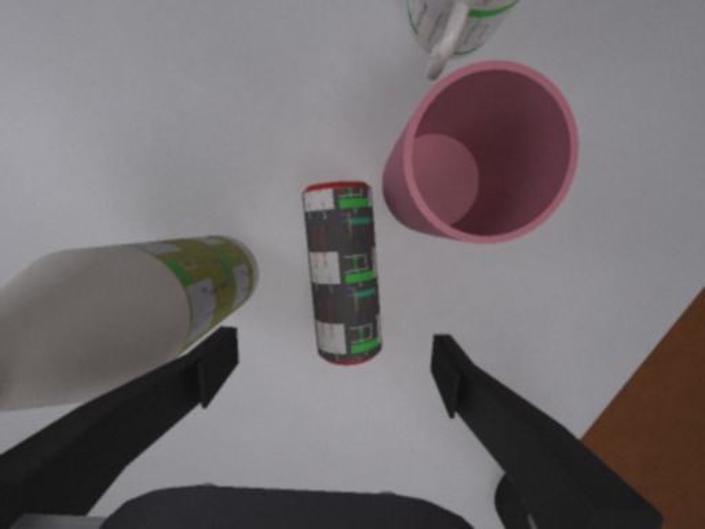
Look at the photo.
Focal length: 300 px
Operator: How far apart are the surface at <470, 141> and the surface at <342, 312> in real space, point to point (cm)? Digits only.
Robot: 16.6
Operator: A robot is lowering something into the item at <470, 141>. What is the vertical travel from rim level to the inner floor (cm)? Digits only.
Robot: 10.2
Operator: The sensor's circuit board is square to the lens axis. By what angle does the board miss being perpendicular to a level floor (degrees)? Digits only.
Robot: 82
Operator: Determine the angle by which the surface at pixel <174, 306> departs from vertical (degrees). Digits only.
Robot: 0
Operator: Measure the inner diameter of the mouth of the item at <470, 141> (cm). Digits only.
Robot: 8.1
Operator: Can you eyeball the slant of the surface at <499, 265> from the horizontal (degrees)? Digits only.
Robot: 0
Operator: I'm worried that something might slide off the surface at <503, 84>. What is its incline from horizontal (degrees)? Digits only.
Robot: 90
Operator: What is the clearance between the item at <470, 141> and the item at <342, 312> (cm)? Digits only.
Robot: 1.0
